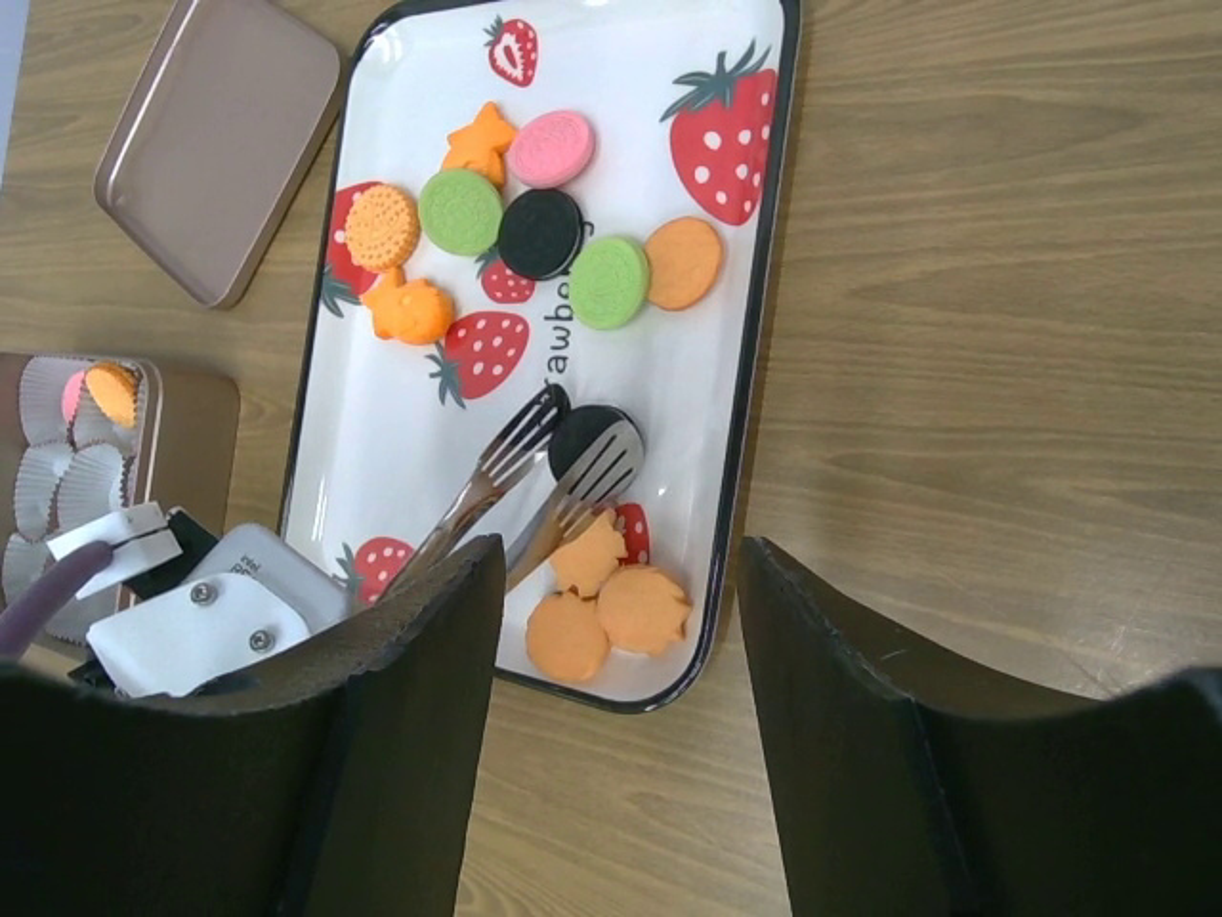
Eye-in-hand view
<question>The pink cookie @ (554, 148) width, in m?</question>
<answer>Roughly 0.04 meters.</answer>
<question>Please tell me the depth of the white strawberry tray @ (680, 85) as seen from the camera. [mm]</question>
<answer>Roughly 349 millimeters.</answer>
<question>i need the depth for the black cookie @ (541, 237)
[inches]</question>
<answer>Roughly 14 inches.</answer>
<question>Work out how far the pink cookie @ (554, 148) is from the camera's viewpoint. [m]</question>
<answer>Roughly 0.37 meters.</answer>
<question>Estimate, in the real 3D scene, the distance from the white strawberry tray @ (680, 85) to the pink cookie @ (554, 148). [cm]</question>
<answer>Roughly 7 centimeters.</answer>
